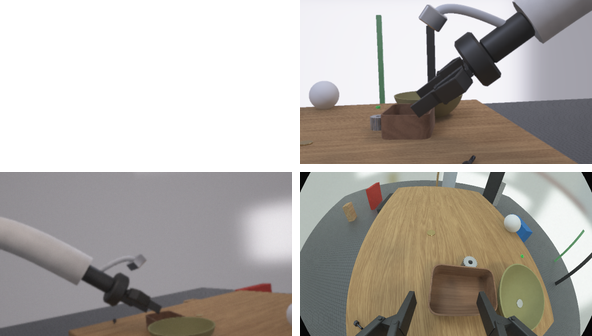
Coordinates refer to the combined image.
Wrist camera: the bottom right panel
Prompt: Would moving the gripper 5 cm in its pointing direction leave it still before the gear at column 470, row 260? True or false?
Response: True

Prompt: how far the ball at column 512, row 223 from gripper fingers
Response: 30.9 cm

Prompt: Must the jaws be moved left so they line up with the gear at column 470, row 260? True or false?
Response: False

